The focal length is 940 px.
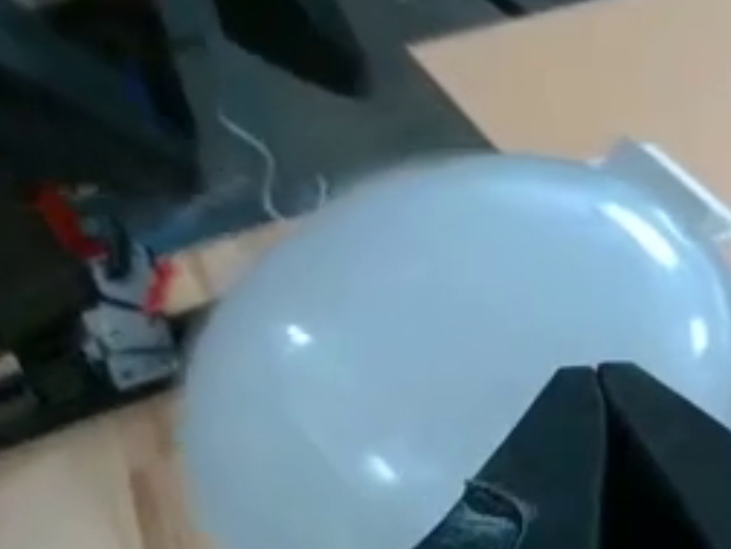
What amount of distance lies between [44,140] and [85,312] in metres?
0.60

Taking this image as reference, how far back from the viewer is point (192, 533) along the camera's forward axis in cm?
69.8

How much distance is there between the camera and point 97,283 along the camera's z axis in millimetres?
840

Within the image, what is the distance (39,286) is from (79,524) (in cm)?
17.2

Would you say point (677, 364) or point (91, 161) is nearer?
point (677, 364)

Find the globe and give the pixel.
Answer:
(427,352)

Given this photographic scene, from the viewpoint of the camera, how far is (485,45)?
3.932 ft

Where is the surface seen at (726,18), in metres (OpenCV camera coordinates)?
(0.464, -0.330, 1.154)

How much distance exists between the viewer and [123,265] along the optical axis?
85.9 cm

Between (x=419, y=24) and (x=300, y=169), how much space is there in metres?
0.82

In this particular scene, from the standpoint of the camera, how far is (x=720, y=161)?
91.9 centimetres

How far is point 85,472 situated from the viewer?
76.2 centimetres

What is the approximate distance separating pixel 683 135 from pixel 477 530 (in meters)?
0.97

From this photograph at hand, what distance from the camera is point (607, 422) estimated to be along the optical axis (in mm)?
88

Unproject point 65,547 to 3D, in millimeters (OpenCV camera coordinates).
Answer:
(-203, 189, 709)

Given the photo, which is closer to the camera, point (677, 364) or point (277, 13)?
point (677, 364)

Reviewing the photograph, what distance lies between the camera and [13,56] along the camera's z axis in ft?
0.61
